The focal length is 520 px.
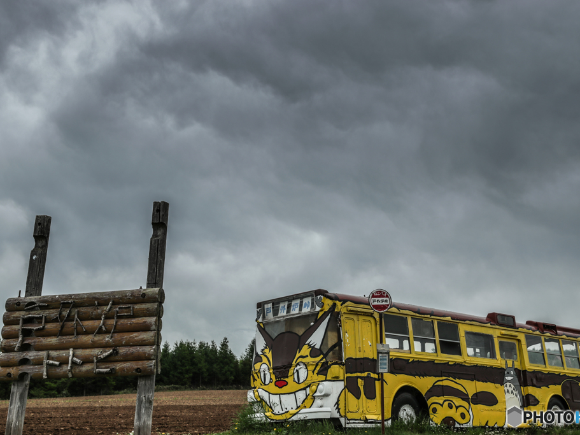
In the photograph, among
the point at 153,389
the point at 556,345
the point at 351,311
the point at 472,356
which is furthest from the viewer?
the point at 556,345

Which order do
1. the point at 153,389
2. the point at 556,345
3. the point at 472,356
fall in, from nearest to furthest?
1. the point at 153,389
2. the point at 472,356
3. the point at 556,345

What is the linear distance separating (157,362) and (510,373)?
31.7ft

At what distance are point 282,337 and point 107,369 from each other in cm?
419

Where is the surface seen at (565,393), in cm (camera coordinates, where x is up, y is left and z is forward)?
(-502, -785, 1489)

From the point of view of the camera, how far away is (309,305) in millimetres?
11107

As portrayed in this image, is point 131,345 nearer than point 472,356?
Yes

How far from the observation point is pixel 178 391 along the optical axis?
57.8 m

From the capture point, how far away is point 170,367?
219ft

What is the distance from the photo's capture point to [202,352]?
233 feet

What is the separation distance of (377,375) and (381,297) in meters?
1.67

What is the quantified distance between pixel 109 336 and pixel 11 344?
6.38 feet

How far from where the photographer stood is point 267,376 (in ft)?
38.2

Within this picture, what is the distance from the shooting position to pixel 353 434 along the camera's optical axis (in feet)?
32.4

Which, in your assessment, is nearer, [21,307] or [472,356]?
[21,307]

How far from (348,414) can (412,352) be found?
7.77 feet

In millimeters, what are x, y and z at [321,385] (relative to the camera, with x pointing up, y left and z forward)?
(-3293, -614, 10270)

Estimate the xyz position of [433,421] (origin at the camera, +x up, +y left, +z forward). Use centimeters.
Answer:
(-443, -310, 1131)

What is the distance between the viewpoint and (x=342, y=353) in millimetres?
10370

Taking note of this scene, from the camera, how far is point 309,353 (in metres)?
10.8

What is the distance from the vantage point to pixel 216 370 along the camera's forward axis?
68.4 meters

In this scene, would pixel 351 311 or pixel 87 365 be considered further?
pixel 351 311

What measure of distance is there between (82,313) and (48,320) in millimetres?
687
